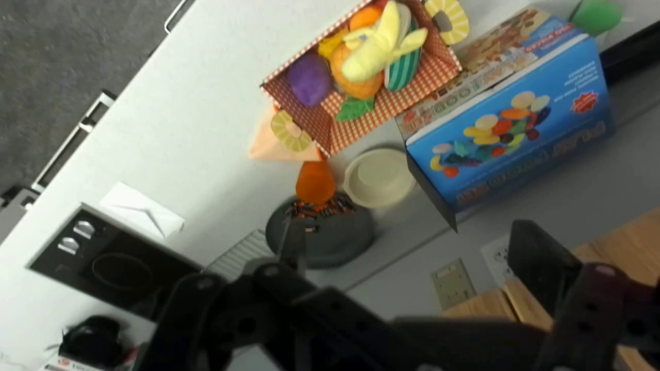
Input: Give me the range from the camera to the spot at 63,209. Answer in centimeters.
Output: Somewhere near 85.1 cm.
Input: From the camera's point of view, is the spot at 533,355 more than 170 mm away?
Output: No.
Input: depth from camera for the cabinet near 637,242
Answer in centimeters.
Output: I'd say 22.9 cm.
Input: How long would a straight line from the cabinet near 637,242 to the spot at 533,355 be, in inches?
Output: The distance is about 7.9 in.
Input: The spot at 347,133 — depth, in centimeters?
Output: Roughly 67.3 cm.
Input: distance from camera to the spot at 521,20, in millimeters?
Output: It's about 596 mm away.
